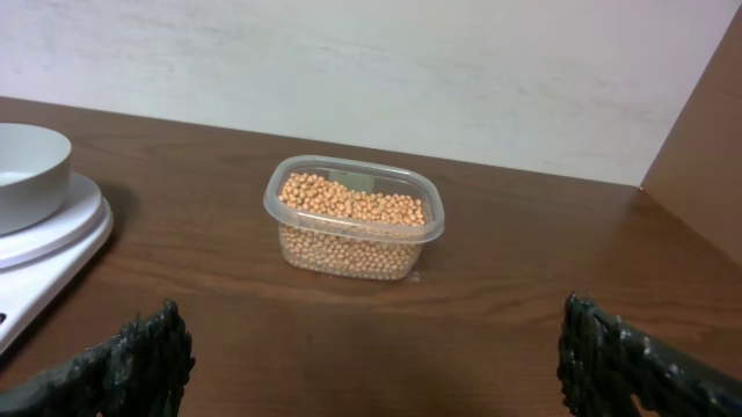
### Looking at the image, is the white scale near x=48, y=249 situated on the gripper's left or right?
Left for the white scale.

### If the hand keeps moving straight where it points, how far until the fingertips are level with the bowl near x=35, y=146? A rough figure will do.
Roughly 24 centimetres.

### What forward distance along the gripper's pointing direction separates the fingertips from the white scale? A rough figure will do.
I'd say 16 centimetres.

### Is the bowl near x=35, y=146 rightward of where the gripper currently is?
No

